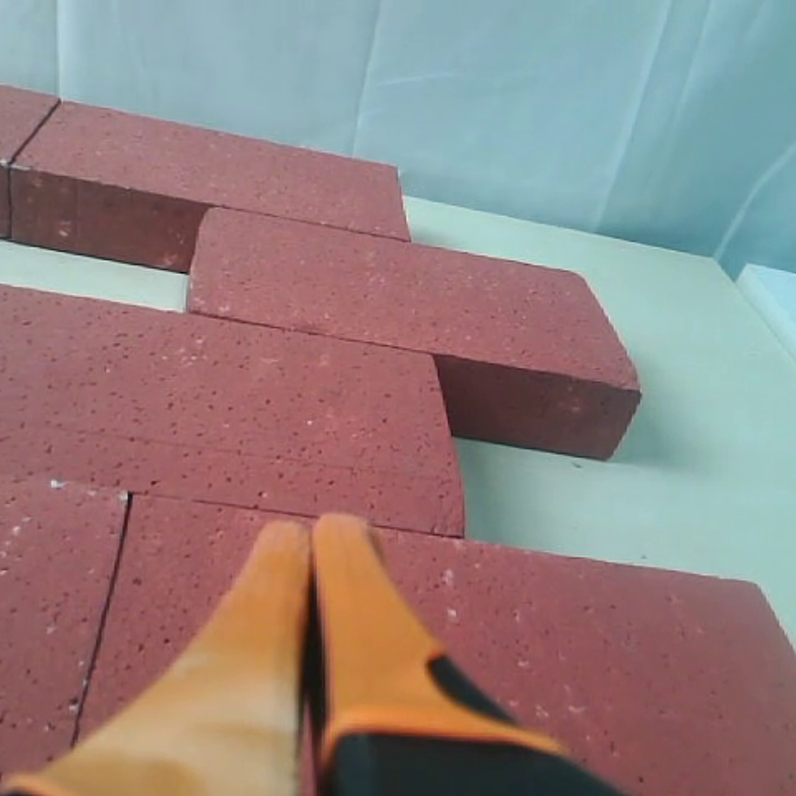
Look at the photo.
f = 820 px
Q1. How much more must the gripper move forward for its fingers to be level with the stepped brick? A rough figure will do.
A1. Roughly 31 cm.

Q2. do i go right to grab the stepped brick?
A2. Yes.

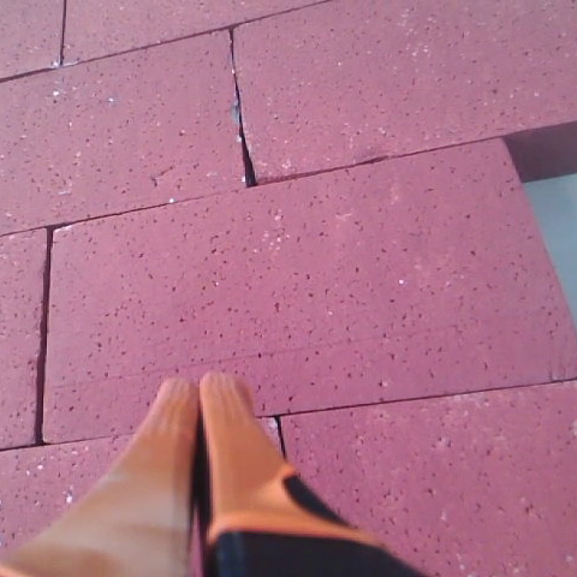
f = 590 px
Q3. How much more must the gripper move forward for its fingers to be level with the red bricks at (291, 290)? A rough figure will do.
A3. Roughly 16 cm.

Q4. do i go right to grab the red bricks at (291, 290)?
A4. Yes.

